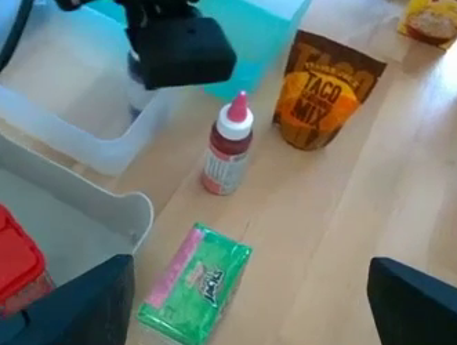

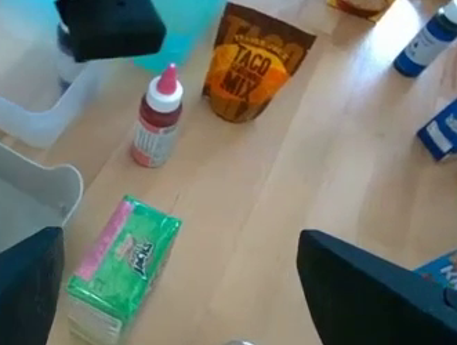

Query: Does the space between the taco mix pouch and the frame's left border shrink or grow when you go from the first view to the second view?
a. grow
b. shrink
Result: b. shrink
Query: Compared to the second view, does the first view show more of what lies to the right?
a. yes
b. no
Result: b. no
